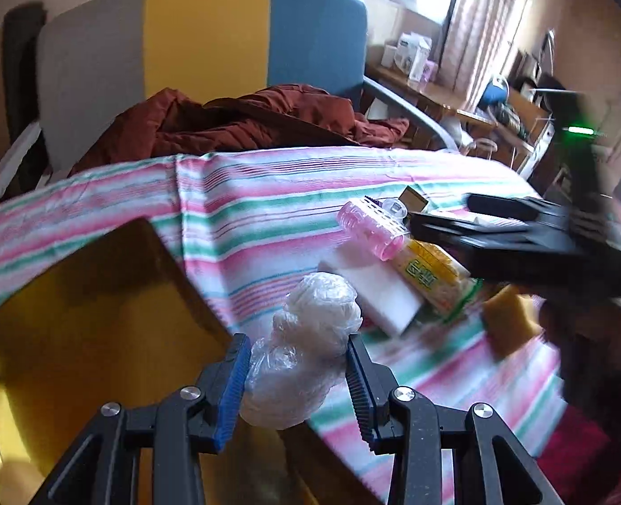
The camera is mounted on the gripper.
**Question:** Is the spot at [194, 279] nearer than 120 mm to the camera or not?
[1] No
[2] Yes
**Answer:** [1]

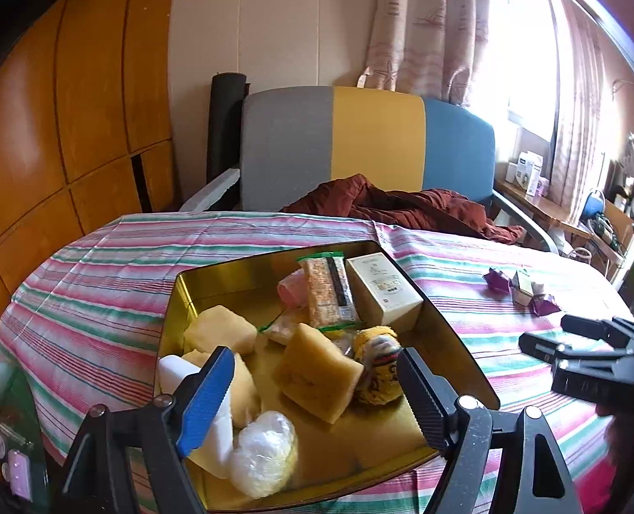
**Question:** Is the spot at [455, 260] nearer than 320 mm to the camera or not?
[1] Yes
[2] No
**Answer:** [2]

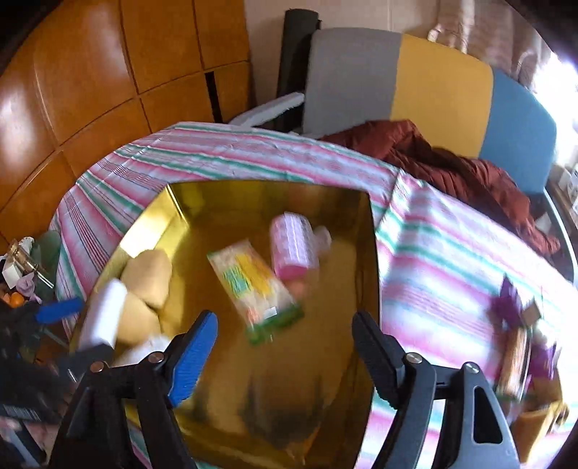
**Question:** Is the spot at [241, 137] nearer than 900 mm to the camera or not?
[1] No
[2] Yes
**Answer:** [2]

